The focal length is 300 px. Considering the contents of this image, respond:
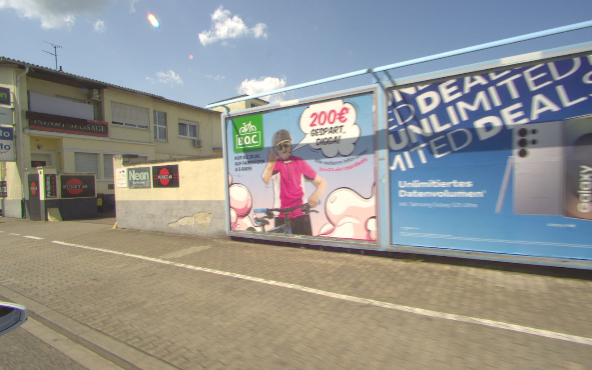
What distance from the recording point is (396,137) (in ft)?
17.0

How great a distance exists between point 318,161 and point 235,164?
222cm

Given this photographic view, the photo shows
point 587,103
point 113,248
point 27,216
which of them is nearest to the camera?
point 587,103

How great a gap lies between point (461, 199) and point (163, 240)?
6628mm

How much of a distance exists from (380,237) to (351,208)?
73cm

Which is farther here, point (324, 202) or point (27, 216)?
point (27, 216)

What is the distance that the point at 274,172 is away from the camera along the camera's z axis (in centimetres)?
655

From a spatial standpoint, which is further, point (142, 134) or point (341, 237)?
point (142, 134)

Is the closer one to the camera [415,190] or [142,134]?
[415,190]

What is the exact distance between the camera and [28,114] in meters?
14.9

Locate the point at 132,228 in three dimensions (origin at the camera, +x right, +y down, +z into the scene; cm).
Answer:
(-517, 113, 957)

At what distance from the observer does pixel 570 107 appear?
400 centimetres

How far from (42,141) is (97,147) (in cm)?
245

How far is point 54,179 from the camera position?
43.9ft

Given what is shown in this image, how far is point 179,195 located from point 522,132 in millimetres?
7670

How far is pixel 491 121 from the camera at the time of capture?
4.46 m

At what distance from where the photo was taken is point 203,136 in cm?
2540

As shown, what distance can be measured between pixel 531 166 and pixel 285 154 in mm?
4149

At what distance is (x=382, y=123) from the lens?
5.23 metres

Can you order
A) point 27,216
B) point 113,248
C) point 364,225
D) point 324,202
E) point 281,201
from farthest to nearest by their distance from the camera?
1. point 27,216
2. point 113,248
3. point 281,201
4. point 324,202
5. point 364,225

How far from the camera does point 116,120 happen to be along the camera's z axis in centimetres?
1846

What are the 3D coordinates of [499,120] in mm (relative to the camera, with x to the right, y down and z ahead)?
(2963, -981, 4411)

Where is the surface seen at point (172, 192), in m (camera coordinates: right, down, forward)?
(-3.47, 0.04, 8.51)
